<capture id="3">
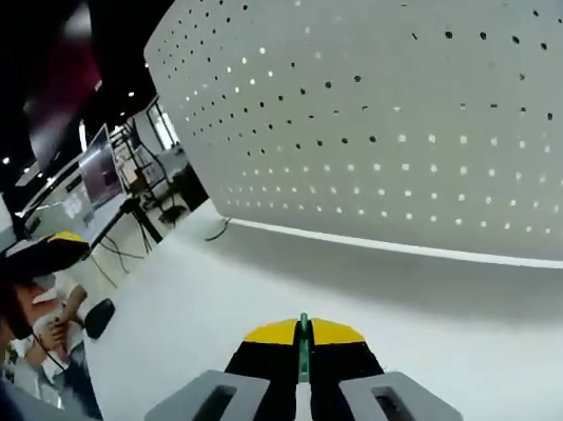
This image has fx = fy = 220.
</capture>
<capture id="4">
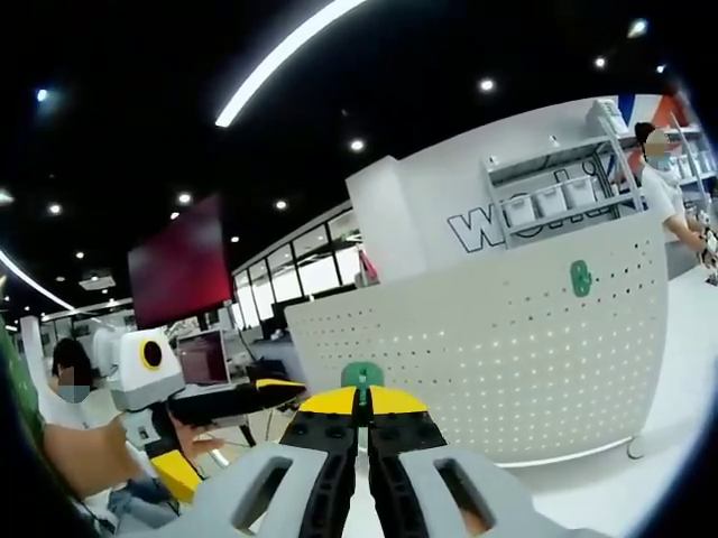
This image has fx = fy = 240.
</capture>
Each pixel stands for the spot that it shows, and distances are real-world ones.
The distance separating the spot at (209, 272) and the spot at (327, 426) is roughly 68.3 cm.
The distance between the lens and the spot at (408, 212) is 259.9 cm.
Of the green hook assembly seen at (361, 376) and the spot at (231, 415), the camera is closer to the green hook assembly seen at (361, 376).
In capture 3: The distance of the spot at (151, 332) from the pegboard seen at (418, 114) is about 40.0 cm.
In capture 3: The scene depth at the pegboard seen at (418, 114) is 12.9 cm.
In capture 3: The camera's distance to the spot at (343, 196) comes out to 22.3 cm.
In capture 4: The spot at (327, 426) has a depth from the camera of 6.9 cm.
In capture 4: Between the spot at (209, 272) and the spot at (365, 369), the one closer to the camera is the spot at (365, 369).
